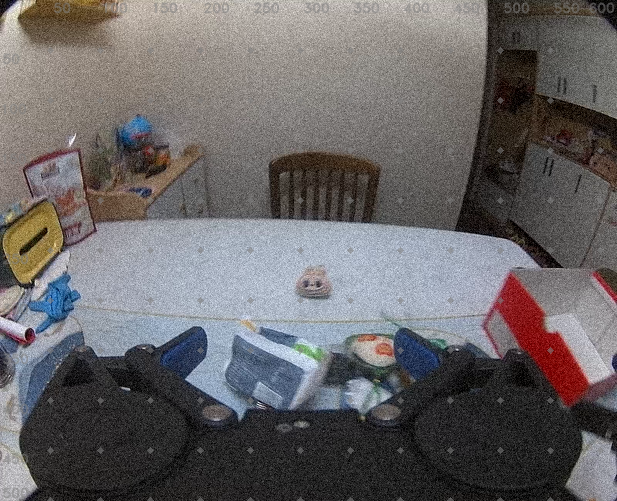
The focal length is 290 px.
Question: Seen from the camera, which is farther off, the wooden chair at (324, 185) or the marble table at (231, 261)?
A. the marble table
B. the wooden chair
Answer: B

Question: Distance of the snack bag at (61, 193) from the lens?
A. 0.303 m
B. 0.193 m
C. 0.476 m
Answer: C

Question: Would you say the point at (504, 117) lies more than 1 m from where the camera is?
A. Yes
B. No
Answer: A

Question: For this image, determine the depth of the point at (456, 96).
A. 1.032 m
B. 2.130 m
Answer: A

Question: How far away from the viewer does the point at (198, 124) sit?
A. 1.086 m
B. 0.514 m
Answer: A

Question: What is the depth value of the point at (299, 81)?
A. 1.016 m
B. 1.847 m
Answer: A

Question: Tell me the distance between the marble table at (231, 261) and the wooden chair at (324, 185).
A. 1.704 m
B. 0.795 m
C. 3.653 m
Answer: B

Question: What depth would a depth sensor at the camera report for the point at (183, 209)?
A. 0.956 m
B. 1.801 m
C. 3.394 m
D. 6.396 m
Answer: A

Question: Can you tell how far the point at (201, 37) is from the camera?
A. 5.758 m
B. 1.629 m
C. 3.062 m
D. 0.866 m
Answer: D

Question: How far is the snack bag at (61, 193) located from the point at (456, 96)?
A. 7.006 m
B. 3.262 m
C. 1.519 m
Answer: C

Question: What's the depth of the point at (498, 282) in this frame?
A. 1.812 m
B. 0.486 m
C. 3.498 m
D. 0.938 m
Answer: B

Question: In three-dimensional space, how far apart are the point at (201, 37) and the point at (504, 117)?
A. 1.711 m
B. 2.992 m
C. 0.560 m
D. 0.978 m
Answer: B

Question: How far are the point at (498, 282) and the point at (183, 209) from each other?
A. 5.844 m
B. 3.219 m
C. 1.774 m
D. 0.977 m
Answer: D

